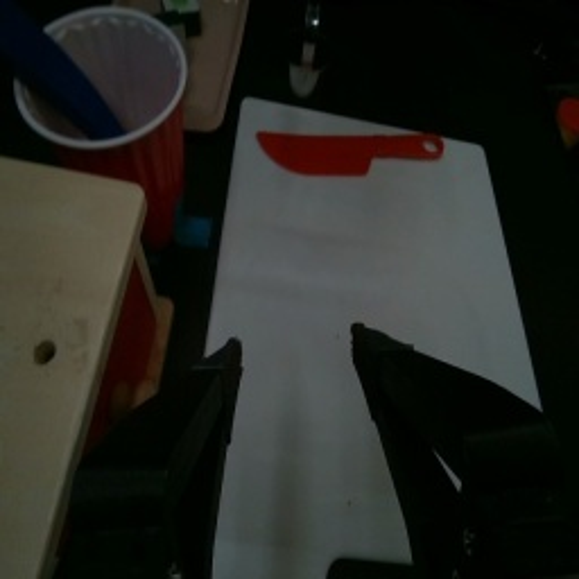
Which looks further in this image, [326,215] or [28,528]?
[326,215]

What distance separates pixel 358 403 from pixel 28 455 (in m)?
0.207

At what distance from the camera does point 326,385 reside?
275 mm

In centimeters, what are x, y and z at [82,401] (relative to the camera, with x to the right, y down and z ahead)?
(-8.6, 3.4, 14.5)

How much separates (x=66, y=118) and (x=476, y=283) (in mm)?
345

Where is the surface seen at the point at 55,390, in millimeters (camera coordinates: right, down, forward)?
(-97, 30, 145)

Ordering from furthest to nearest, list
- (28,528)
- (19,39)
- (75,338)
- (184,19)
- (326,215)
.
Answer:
(184,19)
(326,215)
(19,39)
(75,338)
(28,528)

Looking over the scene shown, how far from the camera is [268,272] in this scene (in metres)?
0.304

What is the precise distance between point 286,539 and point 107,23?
29.3 cm

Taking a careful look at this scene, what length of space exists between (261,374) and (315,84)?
25.7 centimetres

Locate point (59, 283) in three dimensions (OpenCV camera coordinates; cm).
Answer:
(-10.6, -0.3, 16.2)

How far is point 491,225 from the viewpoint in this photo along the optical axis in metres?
0.362

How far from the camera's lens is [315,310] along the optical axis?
297 mm

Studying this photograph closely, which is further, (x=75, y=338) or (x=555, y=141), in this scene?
(x=555, y=141)

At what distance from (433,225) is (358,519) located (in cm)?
21.8

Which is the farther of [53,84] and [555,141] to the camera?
[555,141]

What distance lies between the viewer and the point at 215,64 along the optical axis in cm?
39.2

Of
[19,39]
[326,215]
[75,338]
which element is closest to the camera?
[75,338]

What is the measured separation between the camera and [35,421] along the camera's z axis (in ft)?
0.460

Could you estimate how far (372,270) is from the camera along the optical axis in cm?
31.9

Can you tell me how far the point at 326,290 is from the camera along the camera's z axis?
0.305m

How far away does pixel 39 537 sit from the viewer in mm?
127

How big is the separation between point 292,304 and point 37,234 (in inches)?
7.08
